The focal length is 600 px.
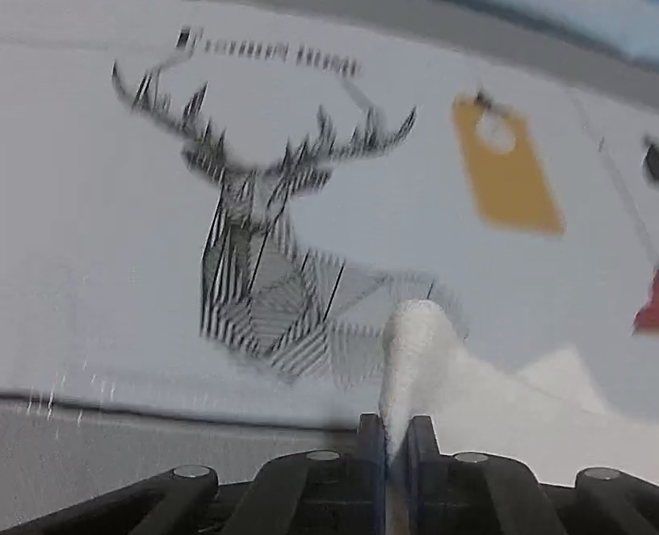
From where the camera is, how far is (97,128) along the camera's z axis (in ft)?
0.973

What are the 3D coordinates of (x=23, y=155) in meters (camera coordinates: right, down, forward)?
(-0.157, -0.057, 0.274)

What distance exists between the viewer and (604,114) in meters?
0.447

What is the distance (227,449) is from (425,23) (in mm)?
379

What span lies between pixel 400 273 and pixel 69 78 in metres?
0.221

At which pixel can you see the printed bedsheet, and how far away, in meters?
(9, 164), 0.268 meters

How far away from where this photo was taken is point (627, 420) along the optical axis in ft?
0.843

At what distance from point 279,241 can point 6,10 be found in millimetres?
271

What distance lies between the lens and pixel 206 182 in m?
0.291

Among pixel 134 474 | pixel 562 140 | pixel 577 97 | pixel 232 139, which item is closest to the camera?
pixel 134 474

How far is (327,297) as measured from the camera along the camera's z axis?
0.266 meters

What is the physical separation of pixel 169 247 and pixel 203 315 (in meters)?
0.038

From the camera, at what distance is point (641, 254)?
0.344m

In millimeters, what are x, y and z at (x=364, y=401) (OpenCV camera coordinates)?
(14, 54, 239)

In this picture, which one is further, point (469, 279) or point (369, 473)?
point (469, 279)

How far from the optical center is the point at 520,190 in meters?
0.350

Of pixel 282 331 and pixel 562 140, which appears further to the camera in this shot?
pixel 562 140

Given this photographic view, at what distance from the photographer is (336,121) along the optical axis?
345mm
